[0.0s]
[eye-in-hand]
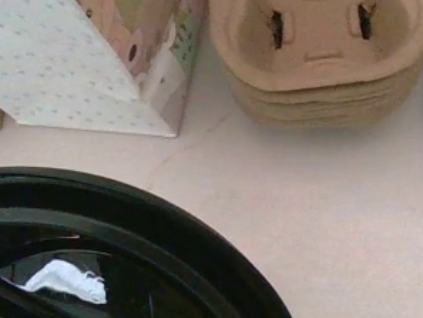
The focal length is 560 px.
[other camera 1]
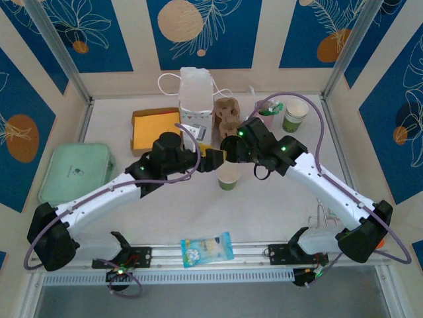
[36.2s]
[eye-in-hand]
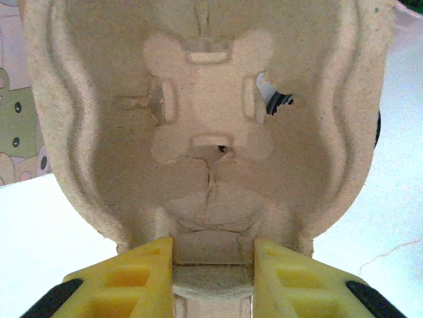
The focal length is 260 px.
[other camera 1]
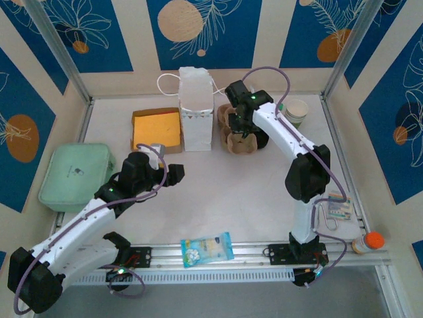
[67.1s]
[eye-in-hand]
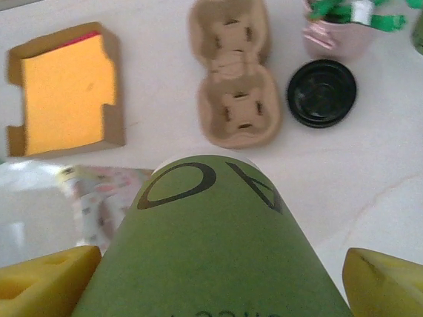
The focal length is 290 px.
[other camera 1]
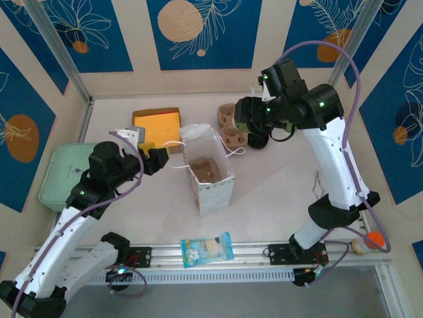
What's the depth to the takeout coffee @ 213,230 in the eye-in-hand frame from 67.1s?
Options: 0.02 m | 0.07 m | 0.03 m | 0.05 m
0.07 m
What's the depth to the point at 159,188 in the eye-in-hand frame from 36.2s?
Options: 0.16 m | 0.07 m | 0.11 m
0.11 m
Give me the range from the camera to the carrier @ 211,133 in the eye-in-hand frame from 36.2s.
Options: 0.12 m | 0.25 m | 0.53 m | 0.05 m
0.12 m
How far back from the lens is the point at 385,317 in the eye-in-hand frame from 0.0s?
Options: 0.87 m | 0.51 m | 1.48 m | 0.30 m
0.30 m
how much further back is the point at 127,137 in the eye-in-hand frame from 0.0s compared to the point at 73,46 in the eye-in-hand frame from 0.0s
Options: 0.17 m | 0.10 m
0.10 m
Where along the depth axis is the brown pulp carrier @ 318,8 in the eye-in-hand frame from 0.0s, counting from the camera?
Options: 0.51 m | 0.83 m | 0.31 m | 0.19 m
0.31 m
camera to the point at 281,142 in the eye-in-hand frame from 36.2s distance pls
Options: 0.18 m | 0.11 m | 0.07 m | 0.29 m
0.11 m
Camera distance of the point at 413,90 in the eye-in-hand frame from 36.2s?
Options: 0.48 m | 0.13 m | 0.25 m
0.25 m
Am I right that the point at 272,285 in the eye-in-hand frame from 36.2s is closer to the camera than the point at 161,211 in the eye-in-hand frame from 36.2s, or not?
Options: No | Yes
Yes
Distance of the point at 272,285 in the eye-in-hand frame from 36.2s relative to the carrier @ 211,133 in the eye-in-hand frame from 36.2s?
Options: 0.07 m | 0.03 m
0.07 m
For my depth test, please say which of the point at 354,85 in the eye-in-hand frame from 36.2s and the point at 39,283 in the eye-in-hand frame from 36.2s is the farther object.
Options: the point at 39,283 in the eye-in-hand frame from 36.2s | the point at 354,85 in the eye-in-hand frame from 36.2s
the point at 39,283 in the eye-in-hand frame from 36.2s
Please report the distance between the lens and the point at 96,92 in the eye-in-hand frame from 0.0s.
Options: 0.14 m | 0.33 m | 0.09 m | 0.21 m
0.33 m
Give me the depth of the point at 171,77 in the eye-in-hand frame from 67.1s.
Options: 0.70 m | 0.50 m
0.50 m
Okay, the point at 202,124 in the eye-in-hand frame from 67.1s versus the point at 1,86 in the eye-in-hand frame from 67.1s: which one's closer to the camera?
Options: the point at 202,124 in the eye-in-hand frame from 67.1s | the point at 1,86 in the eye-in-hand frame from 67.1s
the point at 202,124 in the eye-in-hand frame from 67.1s
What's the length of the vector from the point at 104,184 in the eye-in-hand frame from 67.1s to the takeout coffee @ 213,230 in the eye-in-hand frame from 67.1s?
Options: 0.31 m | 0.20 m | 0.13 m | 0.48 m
0.20 m
